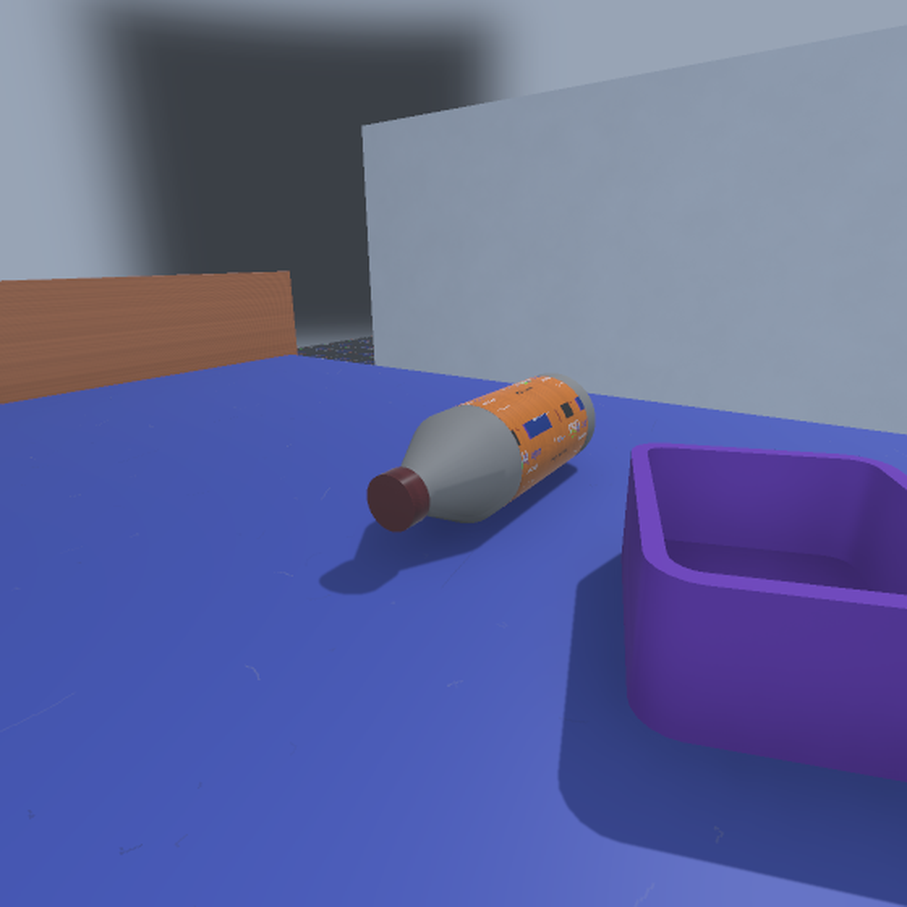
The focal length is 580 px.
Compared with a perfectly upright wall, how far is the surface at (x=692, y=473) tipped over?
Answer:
around 0°
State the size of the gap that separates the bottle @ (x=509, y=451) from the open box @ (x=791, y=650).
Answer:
around 6.1 cm
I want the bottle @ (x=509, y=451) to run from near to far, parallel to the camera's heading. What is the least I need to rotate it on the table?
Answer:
around 34°
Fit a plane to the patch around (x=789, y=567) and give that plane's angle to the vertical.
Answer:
around 90°
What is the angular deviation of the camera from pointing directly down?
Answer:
around 71°
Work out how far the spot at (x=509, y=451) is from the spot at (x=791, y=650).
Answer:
around 17.3 cm
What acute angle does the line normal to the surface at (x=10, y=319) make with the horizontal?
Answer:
around 0°
